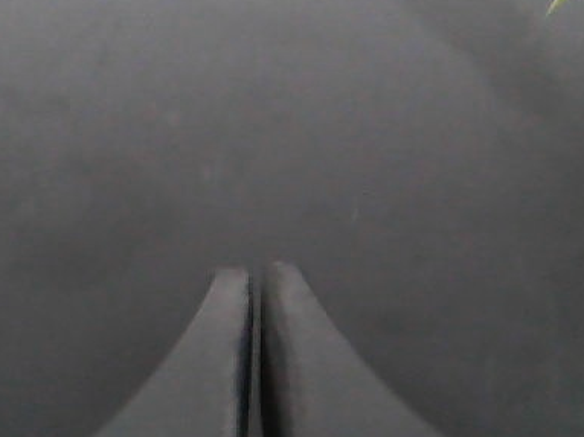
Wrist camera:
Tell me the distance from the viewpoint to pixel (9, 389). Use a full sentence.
The depth of pixel (9, 389) is 285 mm.
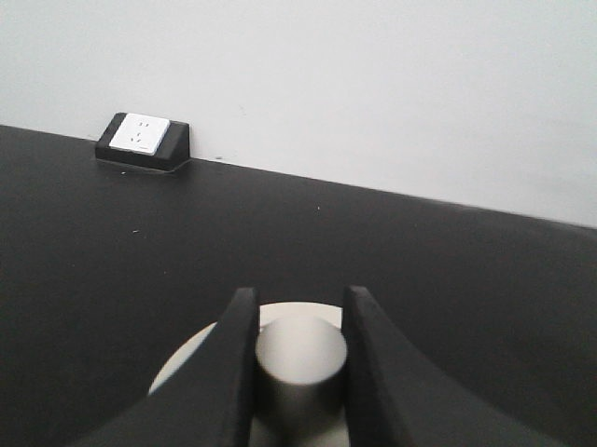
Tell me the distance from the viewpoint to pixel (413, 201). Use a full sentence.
The depth of pixel (413, 201) is 804 mm.
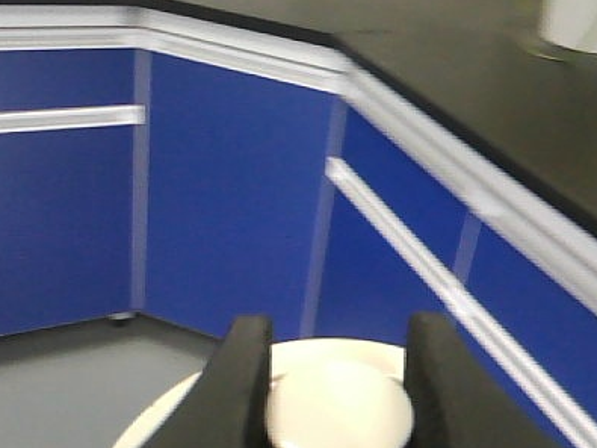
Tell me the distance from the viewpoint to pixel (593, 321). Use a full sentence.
The depth of pixel (593, 321) is 723 mm.
